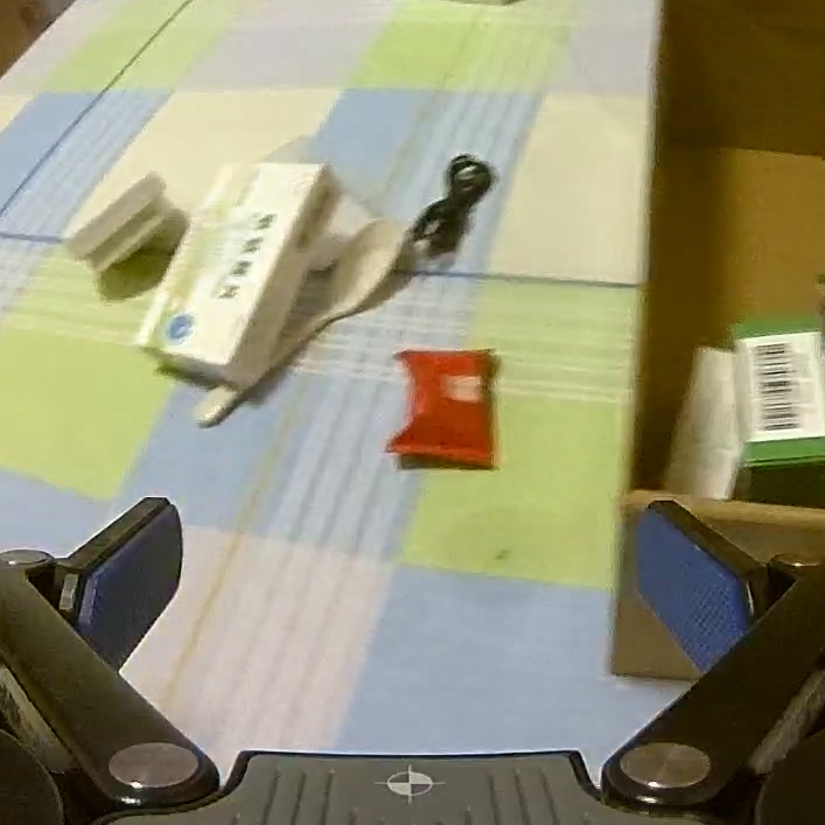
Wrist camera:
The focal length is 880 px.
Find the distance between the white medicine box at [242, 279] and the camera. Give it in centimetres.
~43.5 cm.
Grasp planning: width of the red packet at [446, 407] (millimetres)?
~40 mm.
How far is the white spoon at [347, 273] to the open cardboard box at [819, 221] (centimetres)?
~26.7 cm.
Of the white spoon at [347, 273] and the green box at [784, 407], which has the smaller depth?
The green box.
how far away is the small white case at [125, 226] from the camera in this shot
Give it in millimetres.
~492 mm.
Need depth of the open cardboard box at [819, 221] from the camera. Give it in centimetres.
~44.8 cm.
